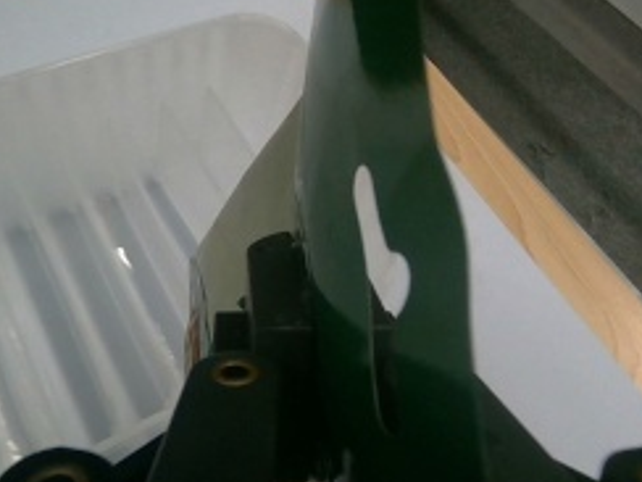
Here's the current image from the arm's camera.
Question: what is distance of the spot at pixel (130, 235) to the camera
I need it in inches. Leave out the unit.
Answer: 11

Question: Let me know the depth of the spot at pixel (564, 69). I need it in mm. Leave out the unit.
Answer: 1468

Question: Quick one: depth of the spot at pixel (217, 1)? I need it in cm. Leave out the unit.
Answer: 41

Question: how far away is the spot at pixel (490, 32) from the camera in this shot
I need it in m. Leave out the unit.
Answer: 1.48

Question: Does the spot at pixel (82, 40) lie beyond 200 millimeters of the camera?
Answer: yes

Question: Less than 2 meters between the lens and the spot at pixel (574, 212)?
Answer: yes

